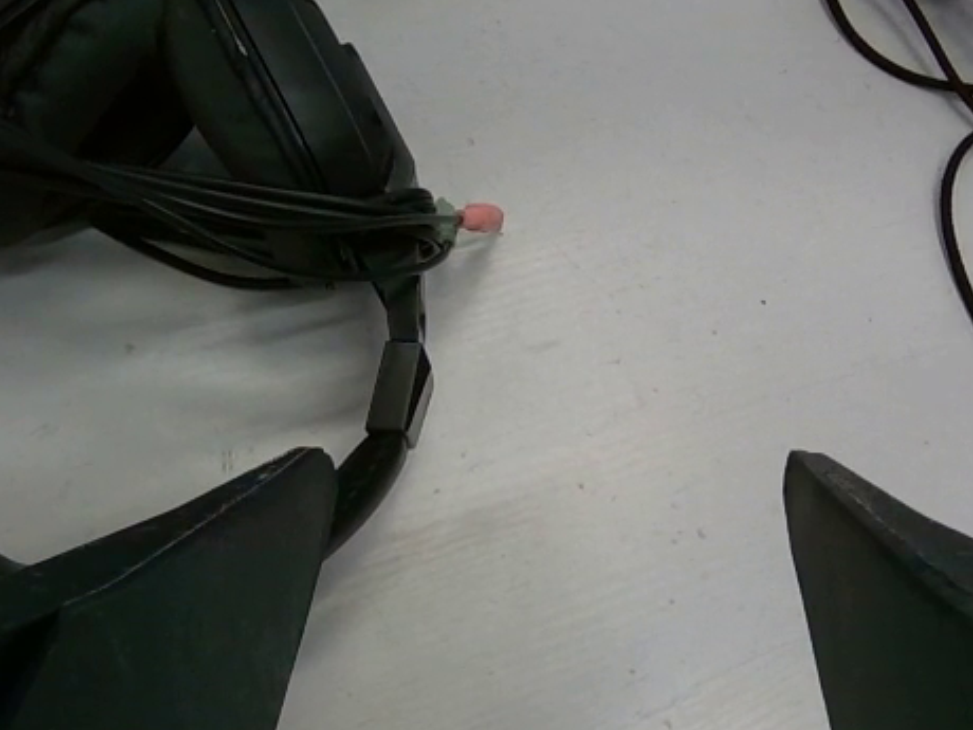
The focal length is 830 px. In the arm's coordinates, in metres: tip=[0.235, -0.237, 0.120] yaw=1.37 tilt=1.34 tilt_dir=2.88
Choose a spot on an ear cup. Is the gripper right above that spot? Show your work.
Ear cup: pixel (81, 77)
Where the gripper would land: (468, 583)
Error right in the image ≈ -0.108 m
Error up in the image ≈ 0.095 m
Image right, in the arm's axes = (cos(yaw), sin(yaw)) = (cos(1.37), sin(1.37)) = (0.199, 0.980)
Image up, in the arm's axes = (-sin(yaw), cos(yaw)) = (-0.980, 0.199)
Move = error right · image right + error up · image up = -0.108 · (0.199, 0.980) + 0.095 · (-0.980, 0.199) = (-0.115, -0.087) m
Goal = tip + move = (0.235, -0.237) + (-0.115, -0.087) = (0.120, -0.324) m
Length of the move = √((-0.115)² + (-0.087)²) = 0.144 m
Lined up (within 0.02 m)? 0.144 ≥ 0.02, so no
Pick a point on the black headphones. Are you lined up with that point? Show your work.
Black headphones: pixel (115, 39)
Where the gripper would land: (468, 583)
Error right in the image ≈ -0.103 m
Error up in the image ≈ 0.106 m
Image right, in the arm's axes = (cos(yaw), sin(yaw)) = (cos(1.37), sin(1.37)) = (0.199, 0.980)
Image up, in the arm's axes = (-sin(yaw), cos(yaw)) = (-0.980, 0.199)
Move = error right · image right + error up · image up = -0.103 · (0.199, 0.980) + 0.106 · (-0.980, 0.199) = (-0.124, -0.080) m
Goal = tip + move = (0.235, -0.237) + (-0.124, -0.080) = (0.111, -0.317) m
Length of the move = √((-0.124)² + (-0.080)²) = 0.148 m
Lined up (within 0.02 m)? 0.148 ≥ 0.02, so no
